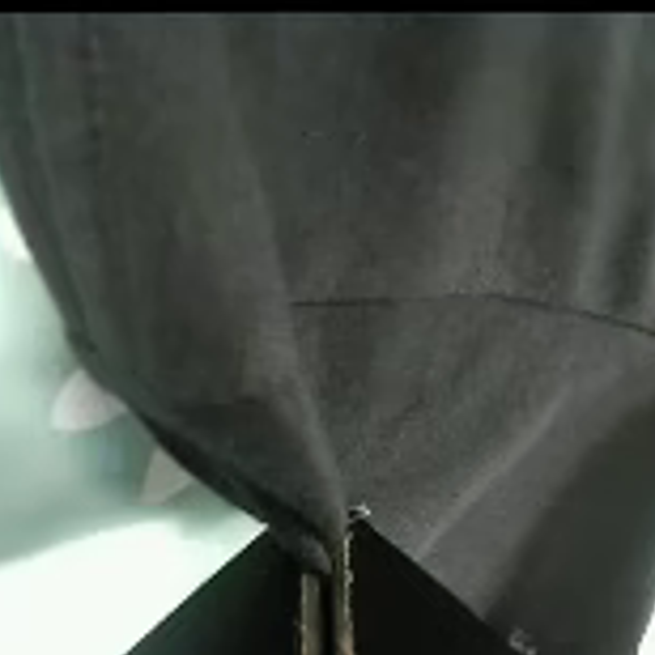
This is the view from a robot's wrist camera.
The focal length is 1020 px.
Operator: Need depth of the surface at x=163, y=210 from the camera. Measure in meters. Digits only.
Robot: 0.132
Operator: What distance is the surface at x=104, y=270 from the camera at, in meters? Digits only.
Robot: 0.131
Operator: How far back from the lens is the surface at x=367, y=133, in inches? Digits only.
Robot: 6.0
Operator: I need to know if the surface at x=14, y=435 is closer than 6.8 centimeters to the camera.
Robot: no
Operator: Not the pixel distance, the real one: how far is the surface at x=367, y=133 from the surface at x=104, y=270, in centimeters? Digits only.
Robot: 4.5
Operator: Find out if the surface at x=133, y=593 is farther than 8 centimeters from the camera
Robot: yes
